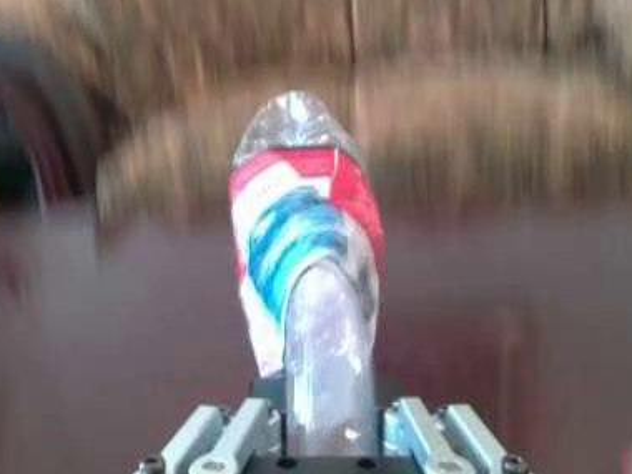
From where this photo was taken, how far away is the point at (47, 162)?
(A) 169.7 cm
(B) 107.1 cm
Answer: B
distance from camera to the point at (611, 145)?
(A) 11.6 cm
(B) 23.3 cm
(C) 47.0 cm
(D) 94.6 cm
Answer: D
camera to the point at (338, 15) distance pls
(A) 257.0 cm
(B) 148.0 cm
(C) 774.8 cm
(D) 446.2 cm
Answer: B
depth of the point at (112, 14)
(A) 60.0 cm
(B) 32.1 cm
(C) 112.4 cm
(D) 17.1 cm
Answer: C
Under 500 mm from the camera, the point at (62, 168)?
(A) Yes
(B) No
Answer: B
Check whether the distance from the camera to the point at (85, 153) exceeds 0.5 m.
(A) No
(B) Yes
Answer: B
